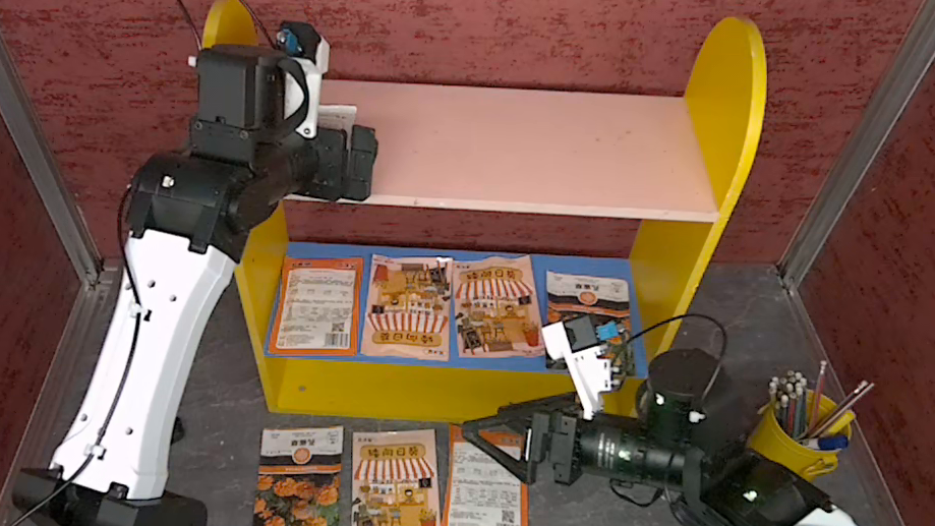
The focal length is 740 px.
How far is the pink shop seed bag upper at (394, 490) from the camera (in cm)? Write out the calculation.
Physical size ≈ 11.8 cm
Edge pixels: (349, 490), (439, 490)
Apparent size = 439 - 349 = 90 px
Depth = focal length · physical size / apparent size = 740 · 11.8 / 90 = 97.0 cm
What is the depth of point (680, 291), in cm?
81.0
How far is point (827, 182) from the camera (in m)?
1.128
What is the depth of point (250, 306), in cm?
87.3
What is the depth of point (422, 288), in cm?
100.4
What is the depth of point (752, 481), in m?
0.568
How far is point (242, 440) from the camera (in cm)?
101.8
